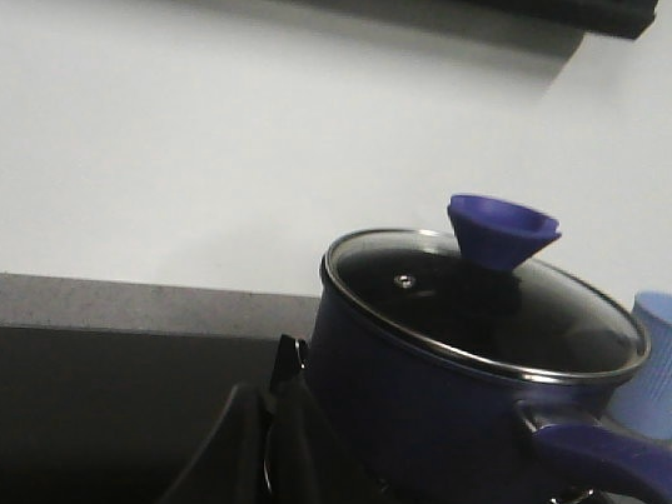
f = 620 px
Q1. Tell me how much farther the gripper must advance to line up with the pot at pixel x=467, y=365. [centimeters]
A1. ~13.8 cm

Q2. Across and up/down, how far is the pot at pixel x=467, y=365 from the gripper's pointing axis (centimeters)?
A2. Right: 8.8 cm and down: 6.9 cm

